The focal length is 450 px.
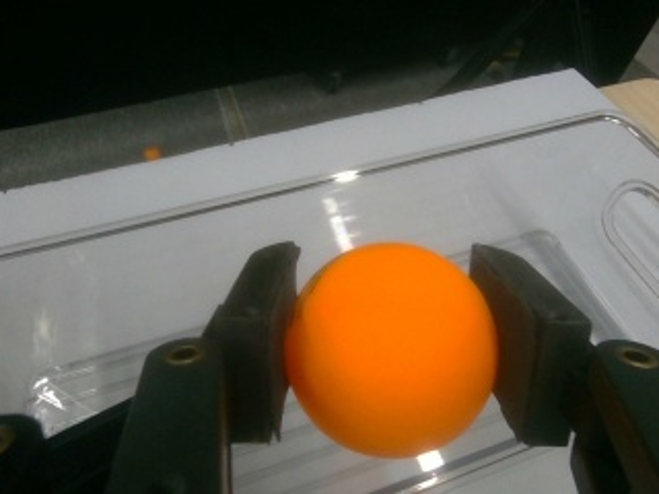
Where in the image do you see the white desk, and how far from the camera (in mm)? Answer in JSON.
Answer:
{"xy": [60, 202], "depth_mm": 242}

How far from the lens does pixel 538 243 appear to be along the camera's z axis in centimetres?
22.3

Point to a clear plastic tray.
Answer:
(565, 186)

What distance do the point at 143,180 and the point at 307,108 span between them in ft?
3.612

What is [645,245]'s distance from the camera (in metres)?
0.225

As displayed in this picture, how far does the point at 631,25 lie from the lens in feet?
3.442

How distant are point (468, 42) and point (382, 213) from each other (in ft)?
3.922

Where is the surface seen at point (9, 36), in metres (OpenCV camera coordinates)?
(-0.612, -0.404, 0.866)

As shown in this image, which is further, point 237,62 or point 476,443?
point 237,62

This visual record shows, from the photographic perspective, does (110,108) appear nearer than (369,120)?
No

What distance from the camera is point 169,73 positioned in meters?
1.062

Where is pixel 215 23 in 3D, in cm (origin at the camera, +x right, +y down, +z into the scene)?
(-24.7, -48.5, 97.3)

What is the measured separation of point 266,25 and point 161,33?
22.8cm

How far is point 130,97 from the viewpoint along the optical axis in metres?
1.093

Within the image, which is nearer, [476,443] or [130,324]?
[476,443]

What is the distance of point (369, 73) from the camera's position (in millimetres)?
1379

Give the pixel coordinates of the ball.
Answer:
(392, 346)

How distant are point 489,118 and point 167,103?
3.891ft

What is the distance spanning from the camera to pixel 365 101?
1312 millimetres

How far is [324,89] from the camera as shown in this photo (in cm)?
133.4
